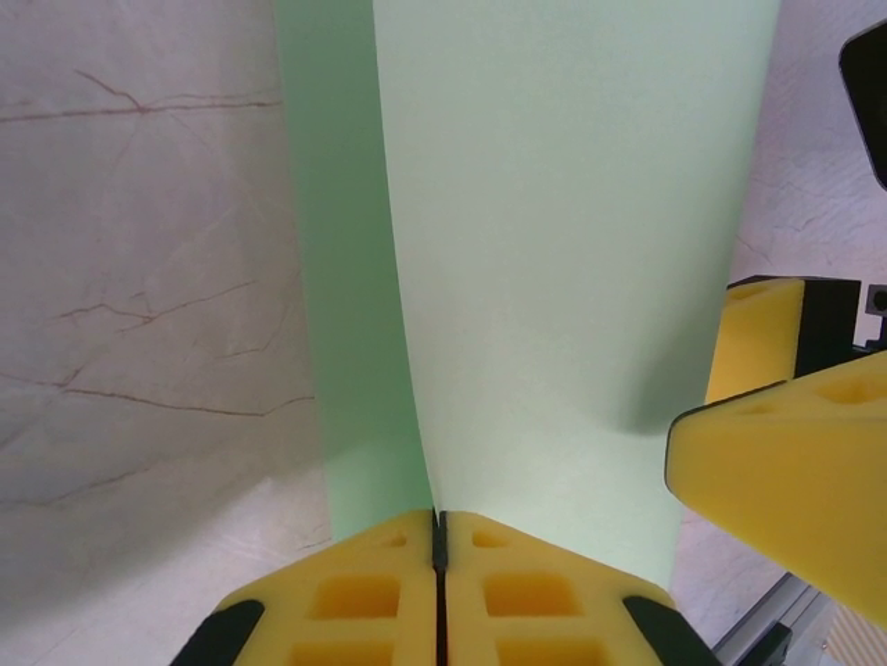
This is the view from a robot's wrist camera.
### Straight-line distance, gripper fingertips to the paper at column 568, row 249? No need to be exact.
Around 7 centimeters

